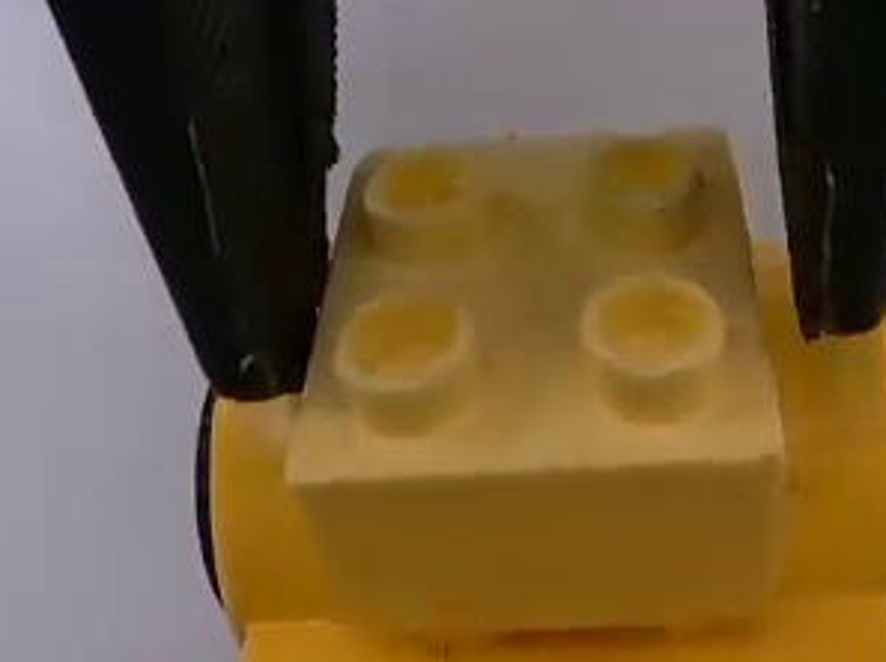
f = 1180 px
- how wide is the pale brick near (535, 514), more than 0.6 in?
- Yes.
